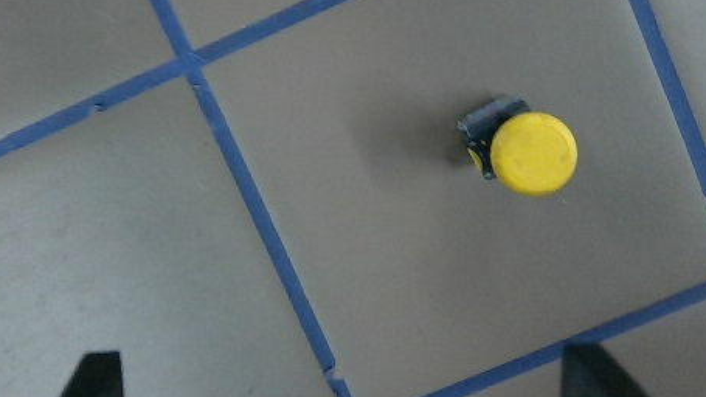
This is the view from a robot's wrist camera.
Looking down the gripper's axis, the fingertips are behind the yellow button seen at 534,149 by 17.3cm.
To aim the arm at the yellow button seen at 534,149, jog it 10.2cm right and 1.7cm up.
